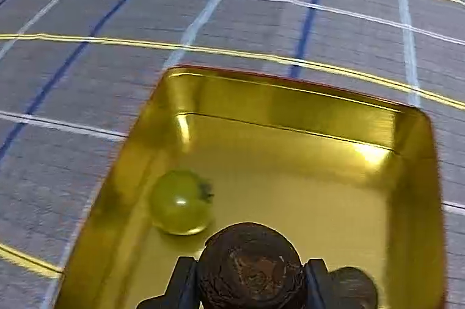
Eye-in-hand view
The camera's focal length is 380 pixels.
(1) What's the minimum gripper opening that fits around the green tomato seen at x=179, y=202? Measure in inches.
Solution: 1.4 inches
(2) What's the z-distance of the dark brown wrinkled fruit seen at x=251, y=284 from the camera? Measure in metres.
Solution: 0.104 metres
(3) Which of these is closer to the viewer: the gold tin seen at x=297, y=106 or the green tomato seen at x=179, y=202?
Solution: The green tomato
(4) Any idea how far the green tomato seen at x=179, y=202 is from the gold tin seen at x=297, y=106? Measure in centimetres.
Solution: 10.3 centimetres
